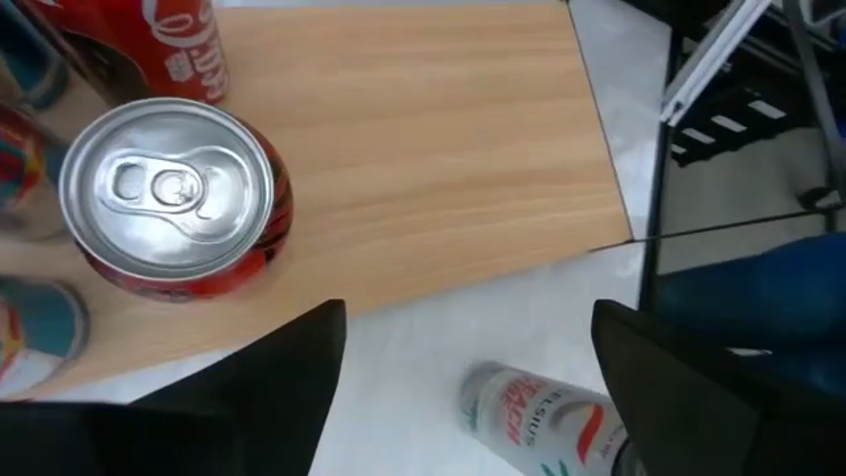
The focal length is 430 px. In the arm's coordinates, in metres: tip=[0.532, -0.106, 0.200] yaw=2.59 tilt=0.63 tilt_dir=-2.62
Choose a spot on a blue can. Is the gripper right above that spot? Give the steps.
Blue can: pixel (42, 306)
Going straight down, the gripper lands at: (360, 321)
Gap right in the picture ≈ -0.137 m
Gap up in the picture ≈ 0.006 m
Picture right, in the arm's axes = (cos(yaw), sin(yaw)) = (cos(2.59), sin(2.59)) = (-0.852, 0.524)
Picture up, in the arm's axes = (-sin(yaw), cos(yaw)) = (-0.524, -0.852)
Move = gap right * picture right + gap up * picture up = -0.137 * (-0.852, 0.524) + 0.006 * (-0.524, -0.852) = (0.114, -0.077) m
Target = tip + move = (0.532, -0.106) + (0.114, -0.077) = (0.646, -0.183) m
Length of the move = sqrt(0.114^2 + (-0.077)^2) = 0.138 m
Lined up (within 0.02 m)? 0.138 >= 0.02, so no
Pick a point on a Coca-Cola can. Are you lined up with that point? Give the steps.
Coca-Cola can: pixel (175, 184)
Going straight down, the gripper lands at: (360, 321)
Gap right in the picture ≈ -0.076 m
Gap up in the picture ≈ 0.038 m
Picture right, in the arm's axes = (cos(yaw), sin(yaw)) = (cos(2.59), sin(2.59)) = (-0.852, 0.524)
Picture up, in the arm's axes = (-sin(yaw), cos(yaw)) = (-0.524, -0.852)
Move = gap right * picture right + gap up * picture up = -0.076 * (-0.852, 0.524) + 0.038 * (-0.524, -0.852) = (0.045, -0.072) m
Target = tip + move = (0.532, -0.106) + (0.045, -0.072) = (0.577, -0.178) m
Length of the move = sqrt(0.045^2 + (-0.072)^2) = 0.085 m
Lined up (within 0.02 m)? 0.085 >= 0.02, so no
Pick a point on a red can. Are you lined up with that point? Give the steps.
Red can: pixel (139, 45)
Going straight down, the gripper lands at: (360, 321)
Gap right in the picture ≈ -0.101 m
Gap up in the picture ≈ 0.100 m
Picture right, in the arm's axes = (cos(yaw), sin(yaw)) = (cos(2.59), sin(2.59)) = (-0.852, 0.524)
Picture up, in the arm's axes = (-sin(yaw), cos(yaw)) = (-0.524, -0.852)
Move = gap right * picture right + gap up * picture up = -0.101 * (-0.852, 0.524) + 0.100 * (-0.524, -0.852) = (0.034, -0.138) m
Target = tip + move = (0.532, -0.106) + (0.034, -0.138) = (0.566, -0.244) m
Length of the move = sqrt(0.034^2 + (-0.138)^2) = 0.142 m
Lined up (within 0.02 m)? 0.142 >= 0.02, so no
